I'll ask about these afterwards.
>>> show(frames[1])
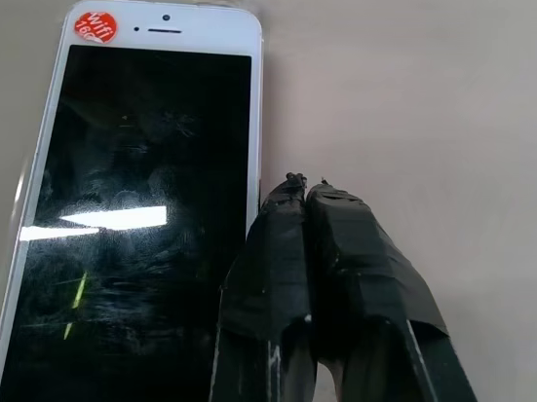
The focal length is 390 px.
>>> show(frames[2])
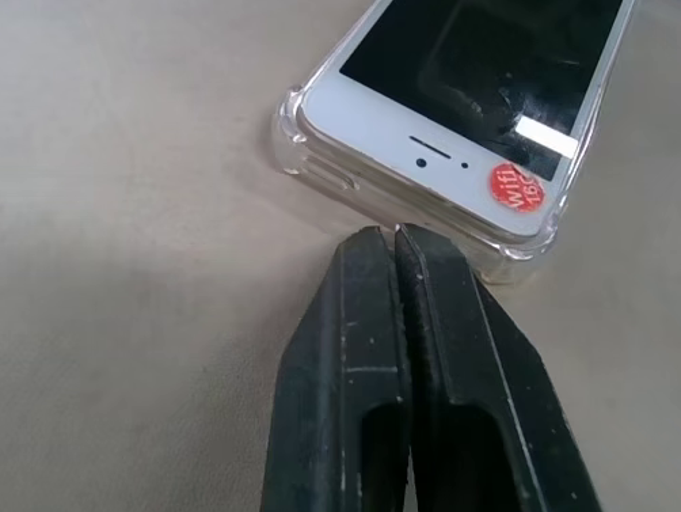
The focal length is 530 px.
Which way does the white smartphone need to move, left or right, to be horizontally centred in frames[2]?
left
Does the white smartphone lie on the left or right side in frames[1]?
left
